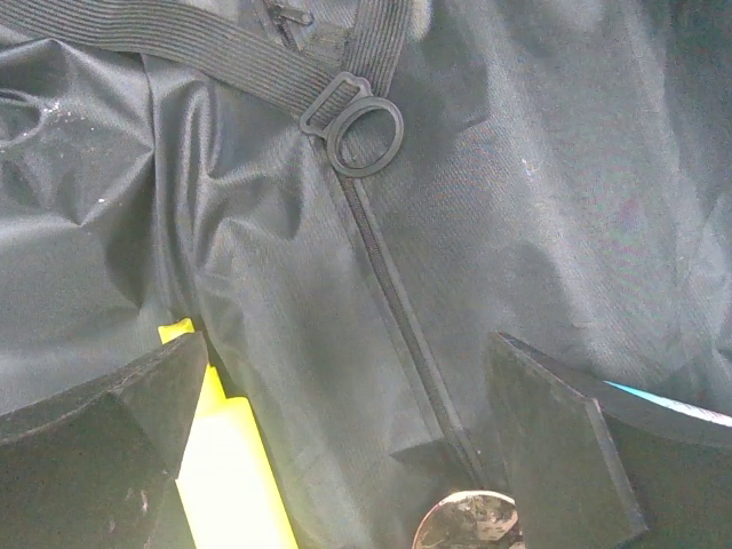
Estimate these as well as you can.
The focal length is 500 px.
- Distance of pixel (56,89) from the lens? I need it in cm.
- 18.7 centimeters
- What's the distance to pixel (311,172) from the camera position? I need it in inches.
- 8.7 inches
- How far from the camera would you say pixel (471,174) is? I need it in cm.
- 20.8 centimeters
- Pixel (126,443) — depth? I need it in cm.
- 9.5 centimeters
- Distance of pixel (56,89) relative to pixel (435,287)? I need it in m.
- 0.172 meters
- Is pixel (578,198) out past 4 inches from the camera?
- yes
